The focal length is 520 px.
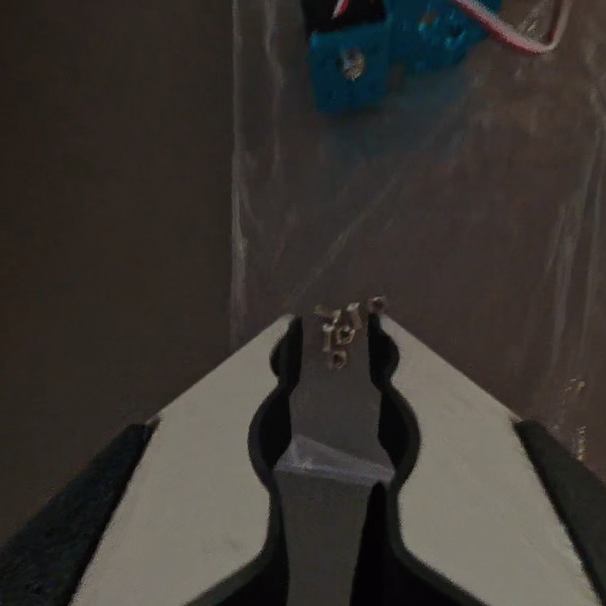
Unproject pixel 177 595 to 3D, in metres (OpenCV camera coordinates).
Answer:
(-0.016, 0.037, 0.063)

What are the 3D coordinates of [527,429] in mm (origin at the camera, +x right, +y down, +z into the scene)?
(40, 23, 88)

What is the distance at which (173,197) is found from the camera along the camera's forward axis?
0.688 feet

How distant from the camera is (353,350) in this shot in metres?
0.195

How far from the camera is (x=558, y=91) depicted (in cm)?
20.1

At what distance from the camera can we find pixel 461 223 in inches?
7.78

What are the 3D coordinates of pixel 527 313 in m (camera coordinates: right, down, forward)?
(0.084, 0.005, 0.191)

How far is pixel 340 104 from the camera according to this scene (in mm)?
197

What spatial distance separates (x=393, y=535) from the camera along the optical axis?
69mm

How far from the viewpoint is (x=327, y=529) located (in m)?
0.188

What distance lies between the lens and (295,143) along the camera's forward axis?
0.681 feet

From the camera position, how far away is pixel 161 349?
0.665 feet
